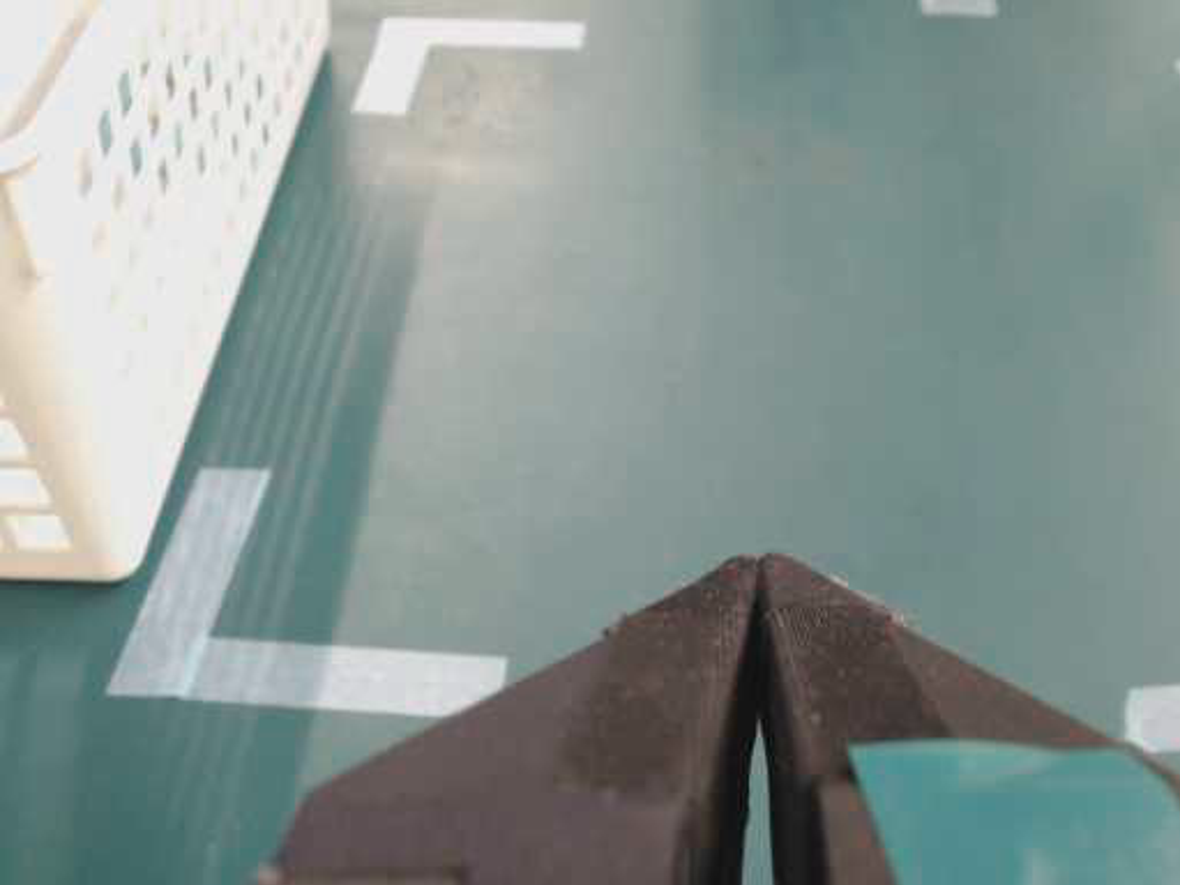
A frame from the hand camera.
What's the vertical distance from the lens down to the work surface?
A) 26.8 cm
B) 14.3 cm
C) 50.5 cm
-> A
